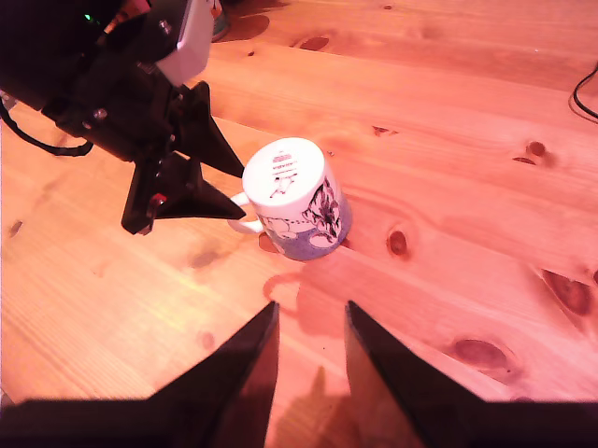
Teleop here, how wide is the cup so I can set the jaws? Tell me briefly. -> In reality, the cup is 10.8 cm wide.
What's the z-distance of the cup from the camera? Tell me briefly. -> The depth at the cup is 32.8 cm.
